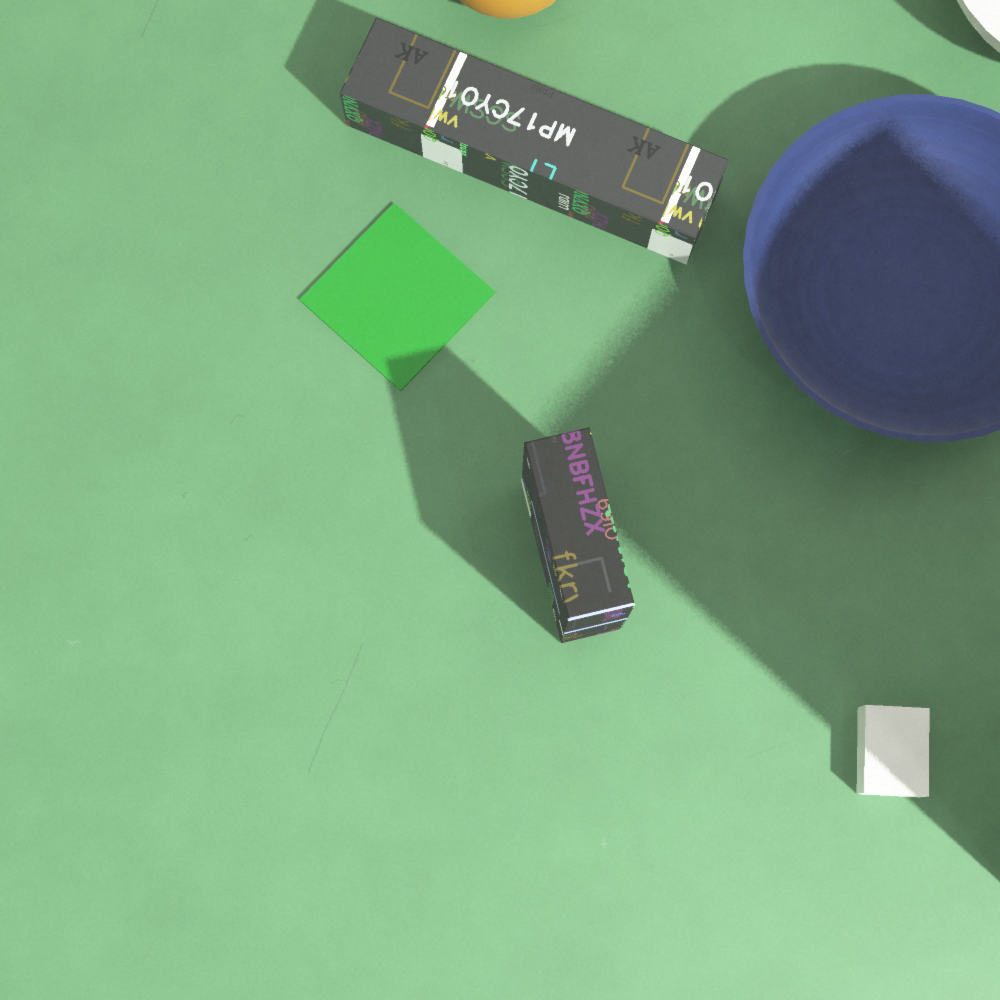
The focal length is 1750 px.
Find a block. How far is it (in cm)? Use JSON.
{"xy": [893, 751], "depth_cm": 77.9}
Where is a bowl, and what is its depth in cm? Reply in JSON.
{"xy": [886, 266], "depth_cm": 83.6}
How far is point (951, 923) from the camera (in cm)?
78.2
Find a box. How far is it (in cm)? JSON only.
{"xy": [531, 140], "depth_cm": 81.1}
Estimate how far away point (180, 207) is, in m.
0.846
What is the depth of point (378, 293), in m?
0.835
